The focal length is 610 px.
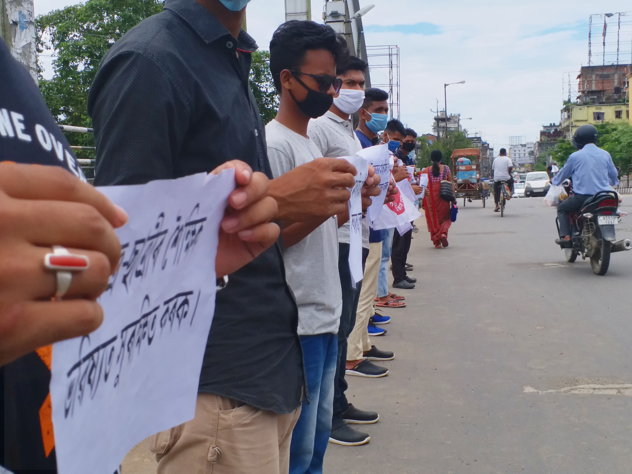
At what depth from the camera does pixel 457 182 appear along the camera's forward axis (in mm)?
24391

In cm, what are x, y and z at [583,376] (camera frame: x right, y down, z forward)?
(190, 100, 430)

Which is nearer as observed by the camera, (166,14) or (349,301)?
(166,14)

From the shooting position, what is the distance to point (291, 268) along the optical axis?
2125mm

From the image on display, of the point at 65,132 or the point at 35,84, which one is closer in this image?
the point at 35,84

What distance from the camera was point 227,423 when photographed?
1.51 meters

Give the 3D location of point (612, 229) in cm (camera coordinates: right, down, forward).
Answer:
(374, -9, 764)

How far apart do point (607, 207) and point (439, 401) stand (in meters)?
4.96

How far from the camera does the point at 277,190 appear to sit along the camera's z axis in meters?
1.54

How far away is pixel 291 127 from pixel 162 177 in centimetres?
114

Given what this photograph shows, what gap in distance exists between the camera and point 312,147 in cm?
239

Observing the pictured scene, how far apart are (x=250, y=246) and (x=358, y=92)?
2.76 m

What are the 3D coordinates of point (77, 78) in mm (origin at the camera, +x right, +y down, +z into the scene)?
(-10723, -7143, 27234)

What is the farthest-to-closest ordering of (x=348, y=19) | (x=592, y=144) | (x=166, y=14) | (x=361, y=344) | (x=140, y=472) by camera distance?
(x=348, y=19)
(x=592, y=144)
(x=361, y=344)
(x=140, y=472)
(x=166, y=14)

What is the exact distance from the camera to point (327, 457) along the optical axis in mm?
3303

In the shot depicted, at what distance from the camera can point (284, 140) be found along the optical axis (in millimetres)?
2221

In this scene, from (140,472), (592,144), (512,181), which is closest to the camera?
(140,472)

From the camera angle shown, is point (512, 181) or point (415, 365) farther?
point (512, 181)

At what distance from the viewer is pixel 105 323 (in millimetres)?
833

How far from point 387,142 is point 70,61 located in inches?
1008

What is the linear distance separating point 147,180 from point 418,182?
8394 millimetres

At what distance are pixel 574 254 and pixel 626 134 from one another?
43244mm

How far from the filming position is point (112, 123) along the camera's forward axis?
1.25 metres
